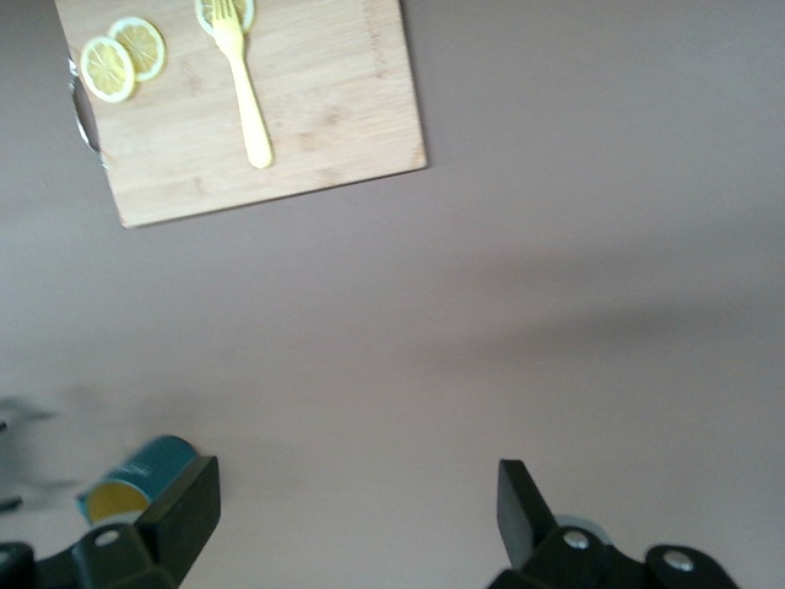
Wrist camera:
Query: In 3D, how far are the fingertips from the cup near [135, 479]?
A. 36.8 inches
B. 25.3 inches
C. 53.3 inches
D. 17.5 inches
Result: D
